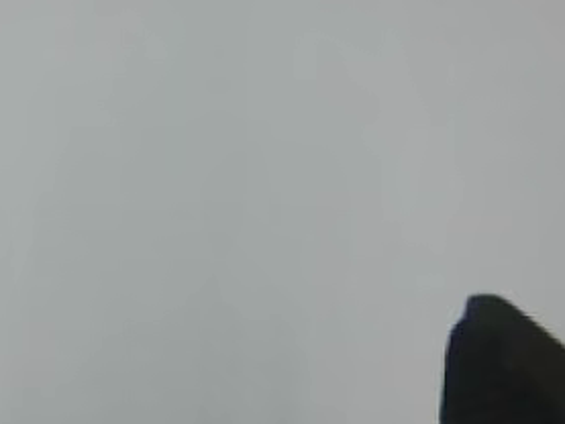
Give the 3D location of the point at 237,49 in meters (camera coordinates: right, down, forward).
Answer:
(-0.020, -0.072, 0.441)

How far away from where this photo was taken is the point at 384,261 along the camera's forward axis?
1.278 ft

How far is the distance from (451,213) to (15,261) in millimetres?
171

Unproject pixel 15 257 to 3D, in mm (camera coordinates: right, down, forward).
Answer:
(-99, 17, 369)

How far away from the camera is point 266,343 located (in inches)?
14.34

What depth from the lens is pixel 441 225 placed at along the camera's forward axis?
0.402 metres

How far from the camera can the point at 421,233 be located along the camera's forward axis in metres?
0.399

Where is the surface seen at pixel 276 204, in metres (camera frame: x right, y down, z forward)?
(-0.002, -0.003, 0.398)

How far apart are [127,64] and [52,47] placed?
0.113 ft

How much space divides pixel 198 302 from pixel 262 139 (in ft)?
0.265

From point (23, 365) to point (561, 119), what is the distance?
0.814 feet

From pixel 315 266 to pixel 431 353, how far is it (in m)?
0.052

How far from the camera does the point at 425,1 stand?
18.62 inches

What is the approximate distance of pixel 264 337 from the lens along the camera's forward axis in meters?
0.366

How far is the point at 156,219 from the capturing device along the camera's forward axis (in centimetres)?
38.7

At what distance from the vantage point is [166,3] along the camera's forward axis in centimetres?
45.2

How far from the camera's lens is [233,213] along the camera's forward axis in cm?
39.2

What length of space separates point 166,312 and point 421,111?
14.6 centimetres
